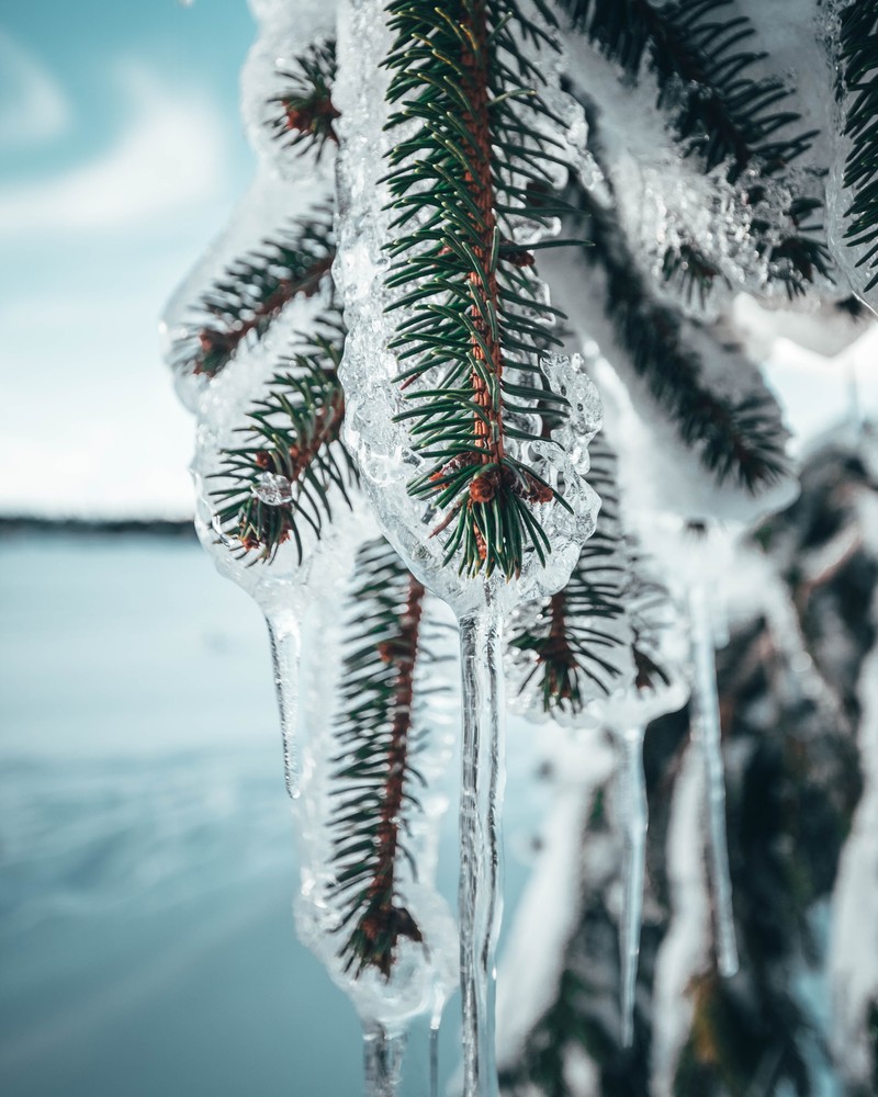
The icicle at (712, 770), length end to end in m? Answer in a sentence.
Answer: The longest measurement of the icicle at (712, 770) is around 0.115 m.
